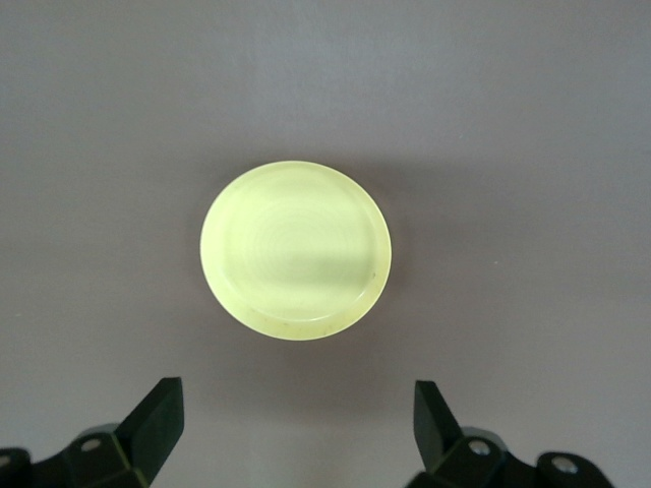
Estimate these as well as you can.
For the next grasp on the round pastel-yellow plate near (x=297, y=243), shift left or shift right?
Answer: Left.
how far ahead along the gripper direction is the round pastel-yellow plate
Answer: 9.4 inches.
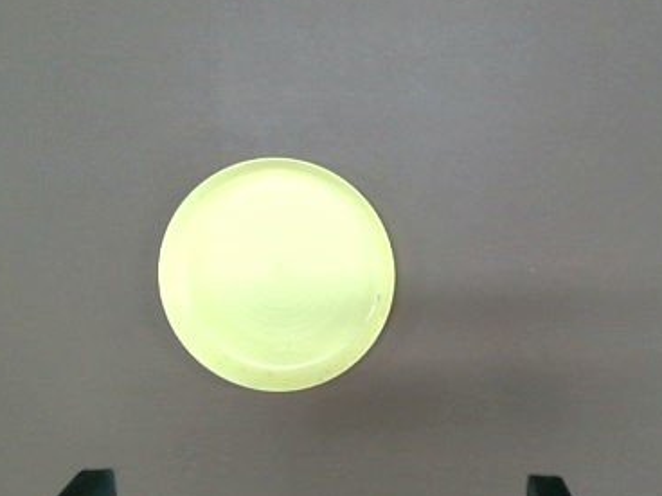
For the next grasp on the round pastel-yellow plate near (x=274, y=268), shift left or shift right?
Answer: Left.
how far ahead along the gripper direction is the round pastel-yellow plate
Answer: 15.7 inches.
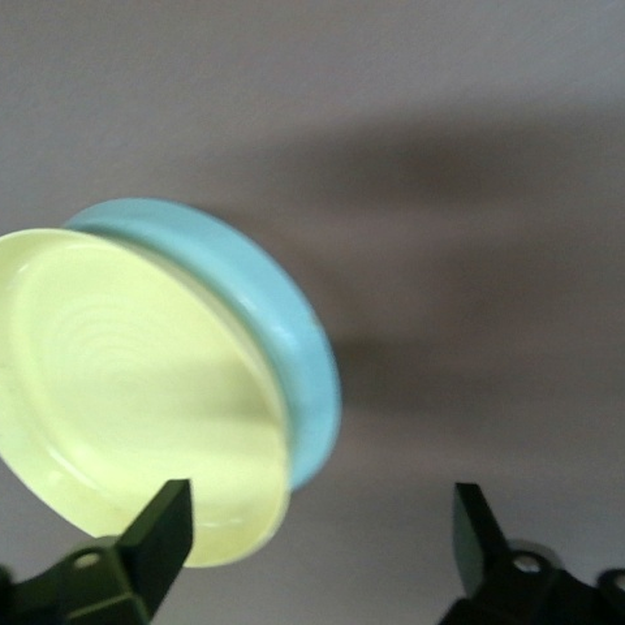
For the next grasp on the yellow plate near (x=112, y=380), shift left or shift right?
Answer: Left.
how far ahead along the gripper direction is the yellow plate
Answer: 2.9 inches.
